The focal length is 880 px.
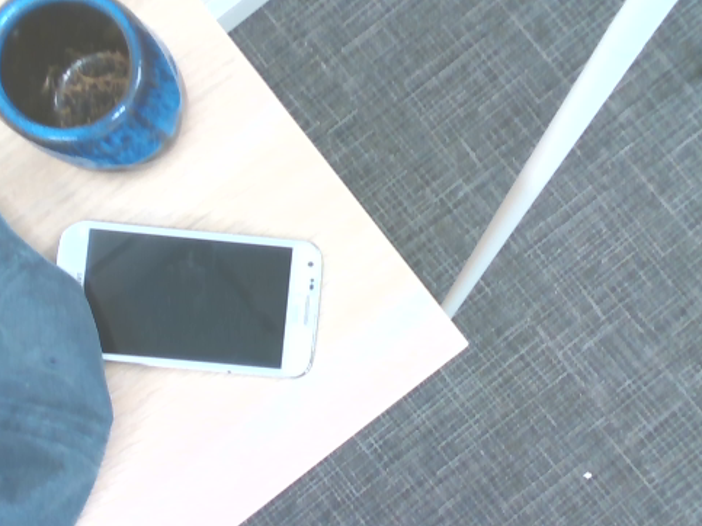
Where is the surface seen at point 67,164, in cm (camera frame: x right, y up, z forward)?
(-15.6, 5.4, 48.8)

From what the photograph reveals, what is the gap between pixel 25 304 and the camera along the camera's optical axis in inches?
17.80

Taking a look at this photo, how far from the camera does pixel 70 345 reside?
45.5 centimetres

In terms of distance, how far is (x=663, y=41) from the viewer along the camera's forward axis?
1229 mm

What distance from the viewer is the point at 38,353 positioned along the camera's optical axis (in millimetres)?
452

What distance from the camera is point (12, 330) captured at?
452 mm

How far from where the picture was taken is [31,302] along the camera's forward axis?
45.3cm

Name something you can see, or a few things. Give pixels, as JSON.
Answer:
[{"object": "white smartphone", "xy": [198, 300]}]

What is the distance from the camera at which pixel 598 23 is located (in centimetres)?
127.7

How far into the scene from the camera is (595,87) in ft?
1.71
